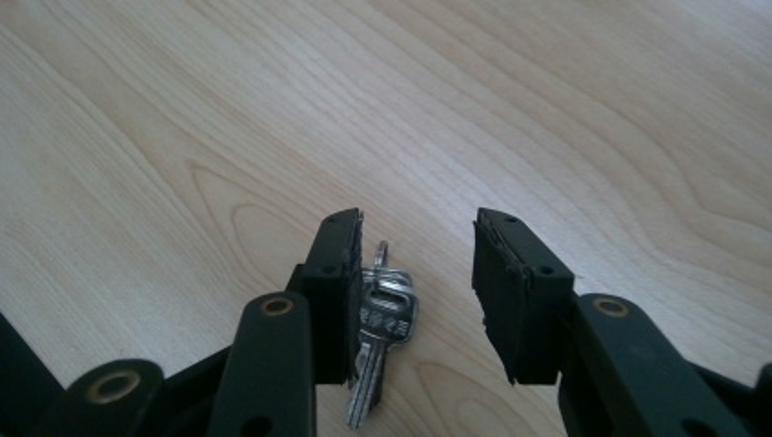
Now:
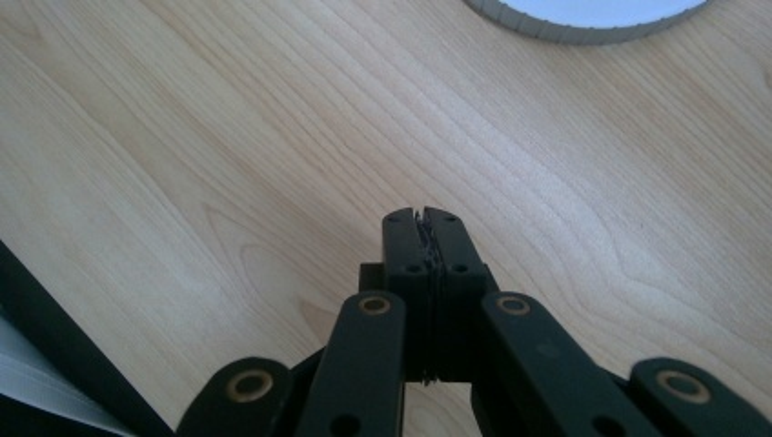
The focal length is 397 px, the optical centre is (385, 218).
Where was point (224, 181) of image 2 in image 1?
[215, 133]
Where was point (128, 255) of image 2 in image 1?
[88, 228]
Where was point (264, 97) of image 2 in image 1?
[265, 43]
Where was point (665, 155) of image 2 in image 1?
[722, 76]
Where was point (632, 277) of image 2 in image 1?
[714, 212]
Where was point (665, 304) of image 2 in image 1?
[762, 242]
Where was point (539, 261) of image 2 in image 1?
[599, 200]
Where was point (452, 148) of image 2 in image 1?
[481, 82]
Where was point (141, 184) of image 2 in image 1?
[113, 144]
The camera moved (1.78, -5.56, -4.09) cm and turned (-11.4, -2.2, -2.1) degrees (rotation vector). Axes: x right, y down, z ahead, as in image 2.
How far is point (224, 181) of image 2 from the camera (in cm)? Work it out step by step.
Match in image 1: (215, 133)
Lens distortion: small
With the camera's turn undone = (215, 133) rotated by (11.4, 2.2, 2.1) degrees = (227, 41)
Shift in y = 41 - 181 = -140 px
Pixels from centre = 41 - 218 = -177 px
Depth = (focal length * move down - pixels from centre * move ahead) / shift = (397 * (-5.56) - (-177) * (-4.09)) / (-140) = (-2207.32 - 723.93) / (-140) = -2931.25 / (-140) = 20.9 cm
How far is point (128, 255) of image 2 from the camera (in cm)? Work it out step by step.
Match in image 1: (88, 228)
Lens distortion: small
With the camera's turn undone = (88, 228) rotated by (11.4, 2.2, 2.1) degrees = (108, 139)
Shift in y = 139 - 255 = -116 px
Pixels from centre = 139 - 218 = -79 px
Depth = (focal length * move down - pixels from centre * move ahead) / shift = (397 * (-5.56) - (-79) * (-4.09)) / (-116) = (-2207.32 - 323.11) / (-116) = -2530.43 / (-116) = 21.8 cm
